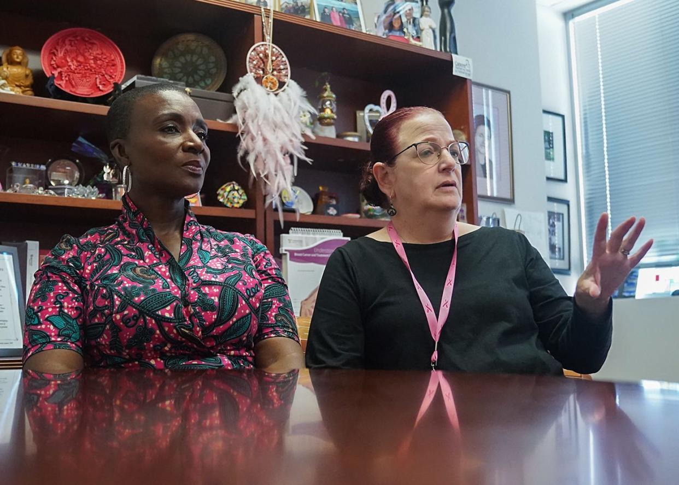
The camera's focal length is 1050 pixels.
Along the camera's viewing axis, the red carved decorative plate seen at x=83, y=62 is 2.84 m out.
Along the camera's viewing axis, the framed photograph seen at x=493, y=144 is 3.79 m out.
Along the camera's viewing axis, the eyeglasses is 2.31 m out.
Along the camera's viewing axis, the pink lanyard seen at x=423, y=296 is 2.16 m out.
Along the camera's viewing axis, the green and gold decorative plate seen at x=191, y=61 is 3.03 m out.
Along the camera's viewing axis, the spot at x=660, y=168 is 4.47 m out.
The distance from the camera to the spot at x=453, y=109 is 3.31 m.
